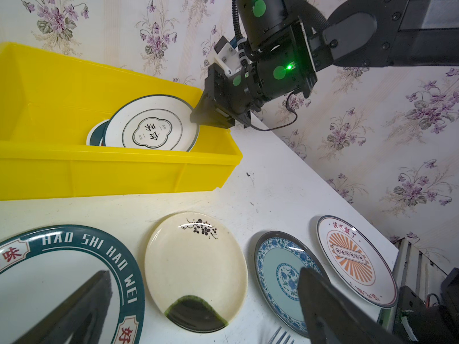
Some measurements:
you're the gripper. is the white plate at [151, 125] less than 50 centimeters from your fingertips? Yes.
